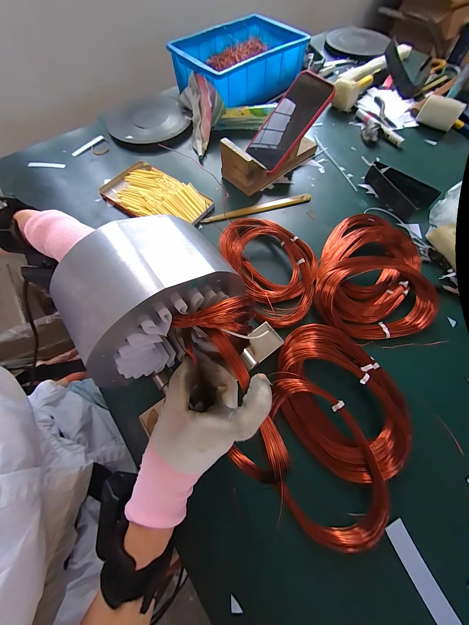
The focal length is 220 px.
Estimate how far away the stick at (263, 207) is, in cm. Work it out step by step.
Edge pixels: (201, 222), (311, 196)
Actual size ≈ 21.5 cm
Apparent size = √((311 − 201)² + (222 − 196)²) = 113 px
Distance from the camera = focal length × actual size / apparent size = 220 × 21.5 / 113 = 41.9 cm
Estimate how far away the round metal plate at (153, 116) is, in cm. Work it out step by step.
Edge pixels: (108, 132), (185, 112)
Actual size ≈ 18.7 cm
Apparent size = √((185 − 108)² + (132 − 112)²) = 80 px
Distance from the camera = focal length × actual size / apparent size = 220 × 18.7 / 80 = 51.4 cm
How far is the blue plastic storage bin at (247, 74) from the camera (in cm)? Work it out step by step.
Edge pixels: (175, 80), (310, 37)
Actual size ≈ 34.9 cm
Apparent size = √((310 − 175)² + (80 − 37)²) = 142 px
Distance from the camera = focal length × actual size / apparent size = 220 × 34.9 / 142 = 54.1 cm
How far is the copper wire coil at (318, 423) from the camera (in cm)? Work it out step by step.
Edge pixels: (282, 345), (404, 466)
Actual size ≈ 20.9 cm
Apparent size = √((404 − 282)² + (466 − 345)²) = 172 px
Distance from the camera = focal length × actual size / apparent size = 220 × 20.9 / 172 = 26.7 cm
